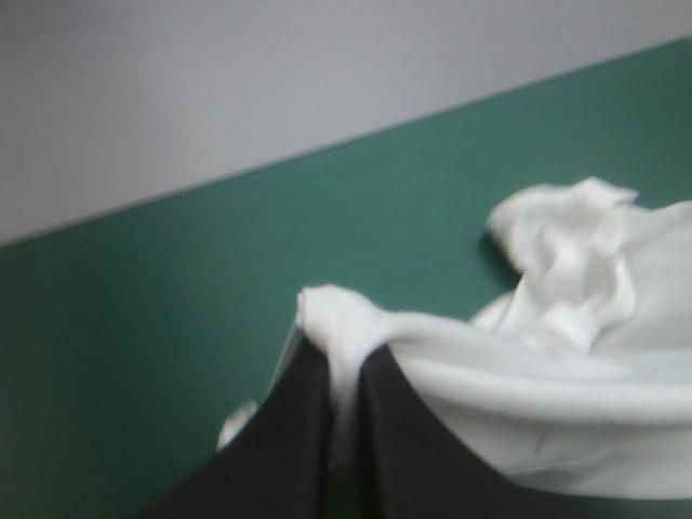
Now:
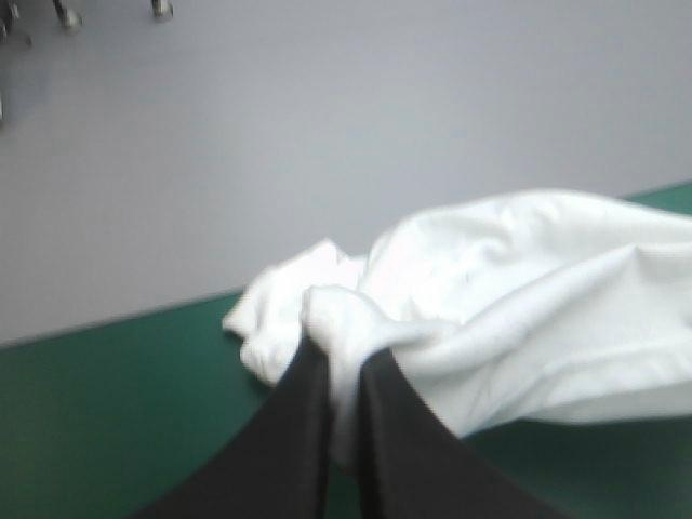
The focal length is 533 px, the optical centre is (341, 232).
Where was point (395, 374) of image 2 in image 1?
on the gripper
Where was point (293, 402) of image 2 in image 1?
on the gripper
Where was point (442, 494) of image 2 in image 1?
on the gripper
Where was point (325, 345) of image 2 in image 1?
moved
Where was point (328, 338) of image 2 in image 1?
moved
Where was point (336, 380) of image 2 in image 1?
moved
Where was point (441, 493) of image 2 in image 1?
on the gripper
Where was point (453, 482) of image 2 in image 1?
on the gripper
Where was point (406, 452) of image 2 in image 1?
on the gripper
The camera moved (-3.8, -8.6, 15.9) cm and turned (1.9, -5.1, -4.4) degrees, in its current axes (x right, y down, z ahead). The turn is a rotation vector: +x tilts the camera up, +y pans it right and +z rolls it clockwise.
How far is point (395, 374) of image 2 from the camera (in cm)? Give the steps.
In image 1: it moves with the camera, so can't triangulate
Depth by eye ≈ 9.7 cm
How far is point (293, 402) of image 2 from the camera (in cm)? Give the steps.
In image 1: it moves with the camera, so can't triangulate
Depth by eye ≈ 8.7 cm
